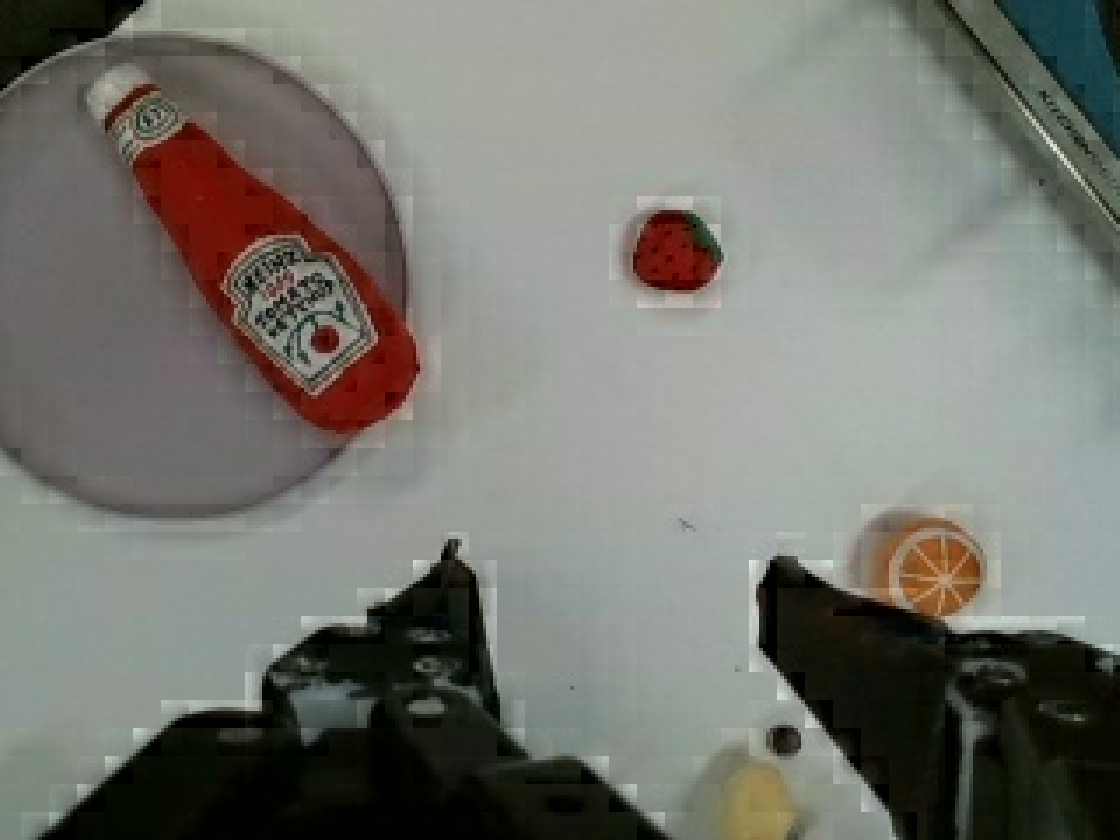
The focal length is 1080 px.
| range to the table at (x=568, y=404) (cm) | 56 |
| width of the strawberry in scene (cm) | 4 |
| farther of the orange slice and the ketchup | orange slice |
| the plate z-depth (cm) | 53 |
